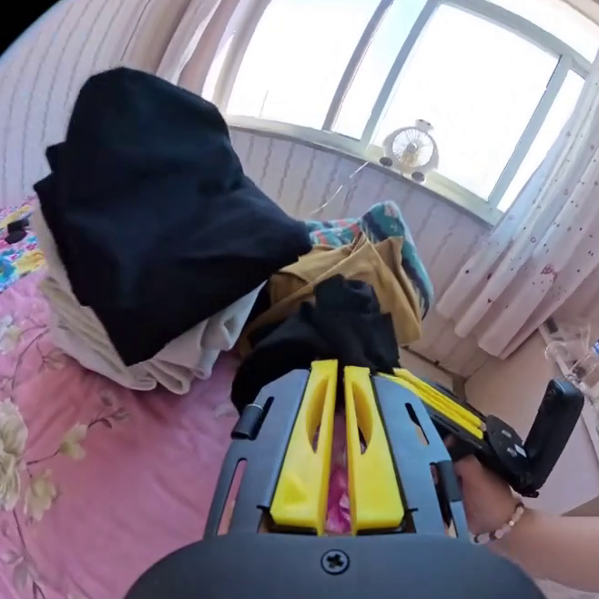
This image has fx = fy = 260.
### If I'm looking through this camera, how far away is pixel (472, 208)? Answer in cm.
141.6 cm.

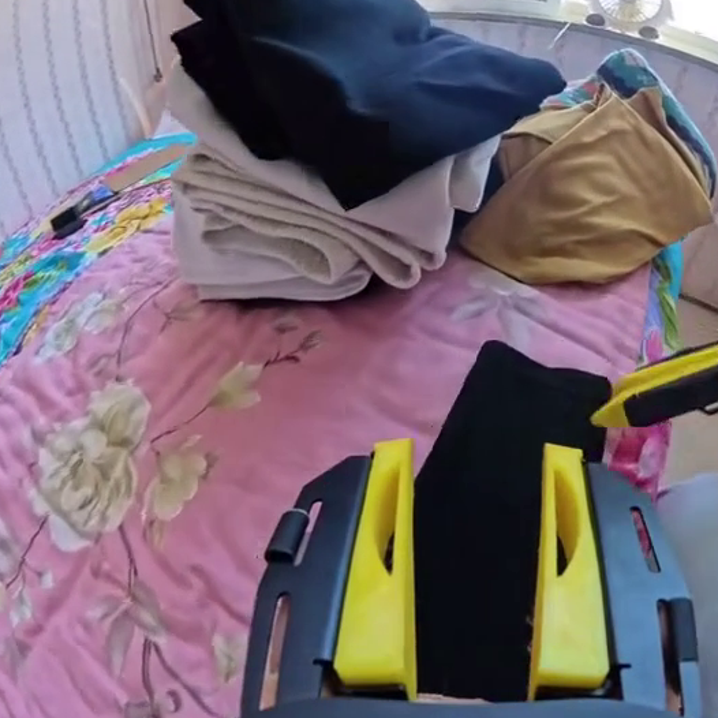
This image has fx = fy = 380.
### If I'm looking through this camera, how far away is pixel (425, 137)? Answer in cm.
30.7 cm.

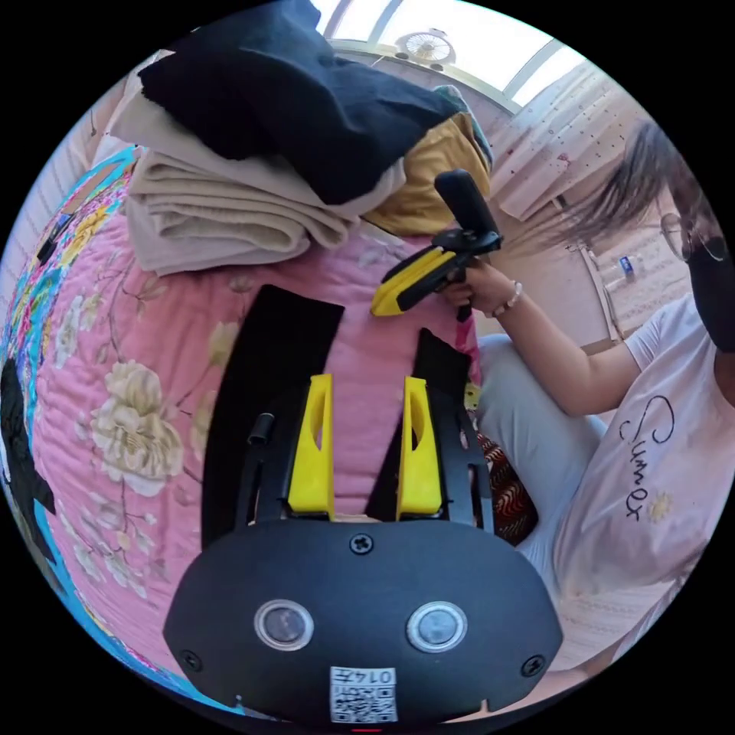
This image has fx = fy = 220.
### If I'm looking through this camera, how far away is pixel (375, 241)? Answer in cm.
38.9 cm.

